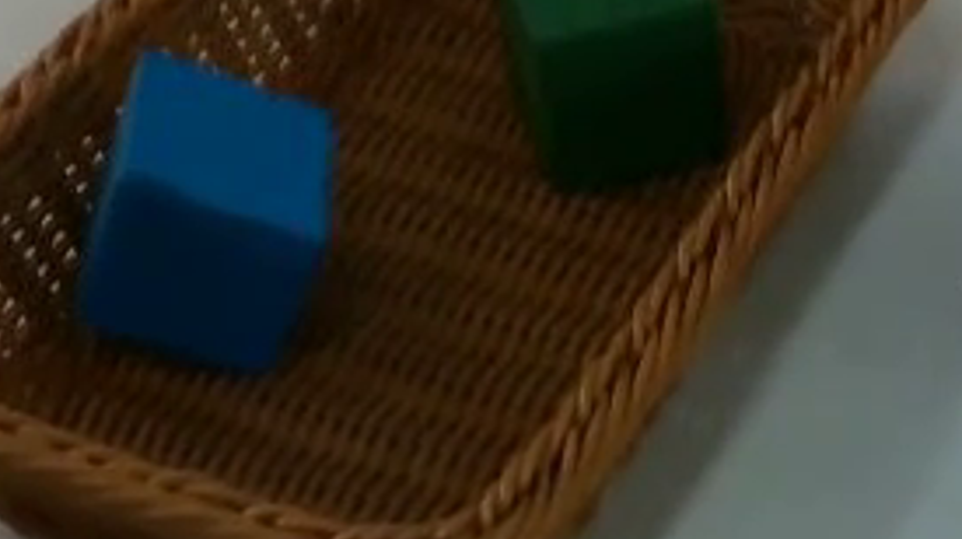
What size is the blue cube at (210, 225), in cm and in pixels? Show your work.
True size ≈ 6.9 cm
Endpoints: (174, 354), (251, 85)
Apparent size = √((251 - 174)² + (354 - 85)²) = 280 px
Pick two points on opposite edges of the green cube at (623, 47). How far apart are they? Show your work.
True size ≈ 5.6 cm
Endpoints: (512, 71), (717, 28)
Apparent size = √((717 - 512)² + (71 - 28)²) = 209 px
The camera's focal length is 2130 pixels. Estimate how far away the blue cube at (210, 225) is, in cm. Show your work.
Distance from the camera = focal length · true size / apparent size = 2130 · 6.9 / 280 = 52.5 cm
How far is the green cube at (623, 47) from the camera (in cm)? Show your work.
Distance from the camera = focal length · true size / apparent size = 2130 · 5.6 / 209 = 57.1 cm
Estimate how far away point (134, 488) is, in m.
0.449
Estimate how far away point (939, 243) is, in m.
0.580
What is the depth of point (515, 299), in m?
0.560
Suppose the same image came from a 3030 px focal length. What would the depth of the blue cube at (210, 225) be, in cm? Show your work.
Distance from the camera = focal length · true size / apparent size = 3030 · 6.9 / 280 = 74.7 cm
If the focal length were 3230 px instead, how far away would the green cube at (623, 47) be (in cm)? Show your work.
Distance from the camera = focal length · true size / apparent size = 3230 · 5.6 / 209 = 86.5 cm
